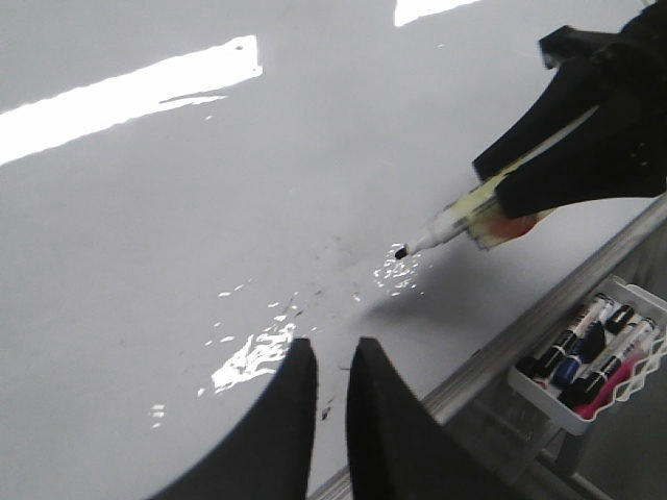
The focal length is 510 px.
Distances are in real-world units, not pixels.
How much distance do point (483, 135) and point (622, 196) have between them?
15.4 cm

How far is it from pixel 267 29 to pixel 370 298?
0.177 metres

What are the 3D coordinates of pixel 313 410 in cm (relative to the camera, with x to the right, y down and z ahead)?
(-0.3, 2.8, 8.1)

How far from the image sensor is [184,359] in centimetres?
25.3

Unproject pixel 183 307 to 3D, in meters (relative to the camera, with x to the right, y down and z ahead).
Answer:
(-0.075, 0.040, 0.259)

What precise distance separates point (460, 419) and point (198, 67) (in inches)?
10.20

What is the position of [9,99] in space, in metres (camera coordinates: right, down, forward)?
(-0.154, -0.062, 0.247)

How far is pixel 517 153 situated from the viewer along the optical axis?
9.95 inches

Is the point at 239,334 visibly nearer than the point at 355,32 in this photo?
Yes

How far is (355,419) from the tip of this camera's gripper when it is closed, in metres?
0.029

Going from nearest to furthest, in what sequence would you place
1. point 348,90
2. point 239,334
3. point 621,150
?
1. point 621,150
2. point 239,334
3. point 348,90

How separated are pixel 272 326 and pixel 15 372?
4.60 inches

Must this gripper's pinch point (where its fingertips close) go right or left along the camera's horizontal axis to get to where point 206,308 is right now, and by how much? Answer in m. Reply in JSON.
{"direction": "left", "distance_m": 0.065}

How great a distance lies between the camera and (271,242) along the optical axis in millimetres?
288

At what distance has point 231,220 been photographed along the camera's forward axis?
0.282 metres

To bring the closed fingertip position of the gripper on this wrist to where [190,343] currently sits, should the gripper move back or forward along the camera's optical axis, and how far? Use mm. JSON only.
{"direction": "forward", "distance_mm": 140}

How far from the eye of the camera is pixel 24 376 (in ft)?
0.734

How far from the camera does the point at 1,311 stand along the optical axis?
8.88 inches

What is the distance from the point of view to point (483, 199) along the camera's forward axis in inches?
9.82

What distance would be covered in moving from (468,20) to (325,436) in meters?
0.321

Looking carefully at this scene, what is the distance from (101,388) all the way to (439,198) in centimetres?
22.9

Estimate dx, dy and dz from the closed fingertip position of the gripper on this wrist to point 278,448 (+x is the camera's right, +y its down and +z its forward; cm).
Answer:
(-0.7, -0.3, -4.6)

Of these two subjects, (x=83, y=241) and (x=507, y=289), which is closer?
(x=83, y=241)

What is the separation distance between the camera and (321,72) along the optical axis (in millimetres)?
332

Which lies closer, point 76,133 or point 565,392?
point 76,133

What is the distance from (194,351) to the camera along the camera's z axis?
0.839 ft

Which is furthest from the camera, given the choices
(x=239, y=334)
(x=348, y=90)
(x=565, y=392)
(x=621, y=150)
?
(x=565, y=392)
